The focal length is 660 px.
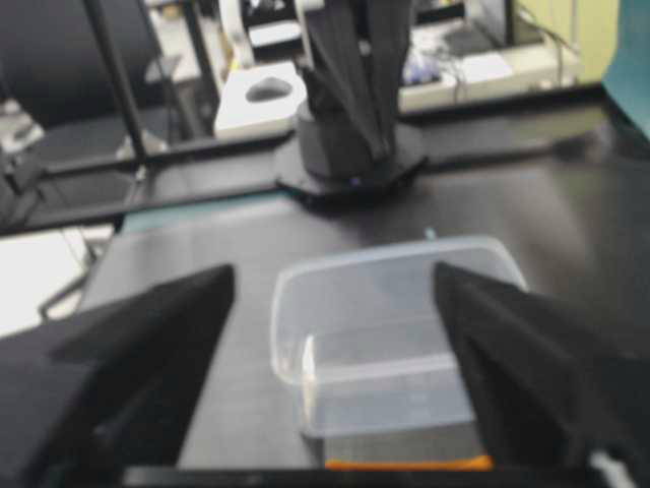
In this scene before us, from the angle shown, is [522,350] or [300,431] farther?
[300,431]

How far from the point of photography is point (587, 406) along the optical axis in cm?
7.9

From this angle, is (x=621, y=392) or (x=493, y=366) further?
(x=493, y=366)

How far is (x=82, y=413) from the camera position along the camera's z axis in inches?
3.22

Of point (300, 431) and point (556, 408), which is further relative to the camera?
point (300, 431)

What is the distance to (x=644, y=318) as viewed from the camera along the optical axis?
0.503m

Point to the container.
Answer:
(396,306)

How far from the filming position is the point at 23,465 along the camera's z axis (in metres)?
0.080

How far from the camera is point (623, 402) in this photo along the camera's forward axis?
7.8cm

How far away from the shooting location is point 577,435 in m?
0.081

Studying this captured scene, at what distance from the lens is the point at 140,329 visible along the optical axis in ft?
0.333

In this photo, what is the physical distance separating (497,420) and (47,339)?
7.8 centimetres

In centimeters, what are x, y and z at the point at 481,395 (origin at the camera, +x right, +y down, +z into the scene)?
(3.0, 2.7, 12.4)

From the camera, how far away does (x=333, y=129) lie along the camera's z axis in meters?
0.628

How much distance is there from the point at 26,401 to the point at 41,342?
1.6 centimetres

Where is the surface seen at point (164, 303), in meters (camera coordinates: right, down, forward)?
(-0.028, 0.009, 0.116)

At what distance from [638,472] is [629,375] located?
0.011 meters
